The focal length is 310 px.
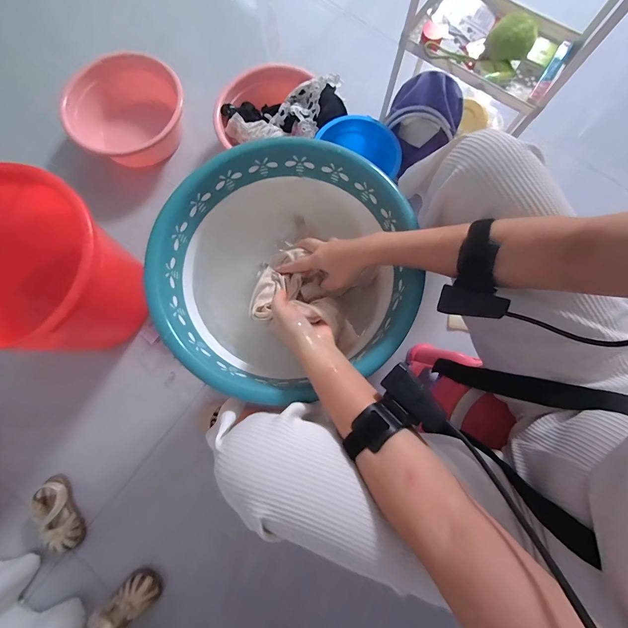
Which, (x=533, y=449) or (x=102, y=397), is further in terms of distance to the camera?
(x=102, y=397)

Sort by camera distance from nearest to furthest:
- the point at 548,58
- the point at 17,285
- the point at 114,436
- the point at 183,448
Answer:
the point at 548,58
the point at 17,285
the point at 114,436
the point at 183,448

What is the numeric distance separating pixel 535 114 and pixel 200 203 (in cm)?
62.9

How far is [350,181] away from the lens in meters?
0.468

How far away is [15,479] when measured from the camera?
2.511 feet

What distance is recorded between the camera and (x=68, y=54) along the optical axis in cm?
132.1

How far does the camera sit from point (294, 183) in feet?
1.637

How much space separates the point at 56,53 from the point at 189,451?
1728 mm

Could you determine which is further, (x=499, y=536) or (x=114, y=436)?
(x=114, y=436)

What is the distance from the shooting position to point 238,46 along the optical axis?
1557 mm

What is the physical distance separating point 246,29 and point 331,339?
1.832 metres

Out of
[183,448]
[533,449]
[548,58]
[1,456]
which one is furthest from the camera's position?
[183,448]

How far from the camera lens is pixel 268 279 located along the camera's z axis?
19.14 inches

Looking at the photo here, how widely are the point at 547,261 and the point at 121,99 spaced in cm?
104.8

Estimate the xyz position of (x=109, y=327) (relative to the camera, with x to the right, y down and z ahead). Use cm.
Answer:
(-43.8, 2.8, 66.0)

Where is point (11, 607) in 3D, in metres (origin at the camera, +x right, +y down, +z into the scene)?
(-0.593, 0.576, 0.604)

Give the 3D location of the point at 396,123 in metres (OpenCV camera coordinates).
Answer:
(0.201, -0.462, 0.749)

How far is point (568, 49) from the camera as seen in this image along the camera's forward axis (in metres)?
0.602

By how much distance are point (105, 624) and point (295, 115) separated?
1.171 meters

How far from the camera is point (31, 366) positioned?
924 millimetres

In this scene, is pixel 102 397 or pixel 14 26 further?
pixel 14 26

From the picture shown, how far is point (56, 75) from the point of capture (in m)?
1.324
